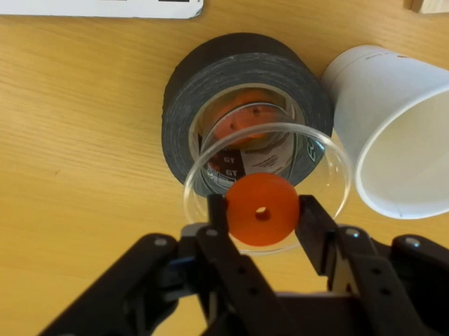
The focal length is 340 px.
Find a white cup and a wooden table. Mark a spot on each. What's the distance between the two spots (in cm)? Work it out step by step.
White cup: at (376, 94), depth ≈ 19.1 cm
Wooden table: at (16, 117), depth ≈ 27.3 cm
Gap in the image plane ≈ 24.4 cm
Depth gap = 27.3 - 19.1 = 8.2 cm
Distance = sqrt(gap in the image plane^2 + depth gap^2) = sqrt(24.4^2 + 8.2^2) = 25.7 cm
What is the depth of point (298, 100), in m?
0.23
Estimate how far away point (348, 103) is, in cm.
21.5
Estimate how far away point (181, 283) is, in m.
0.12
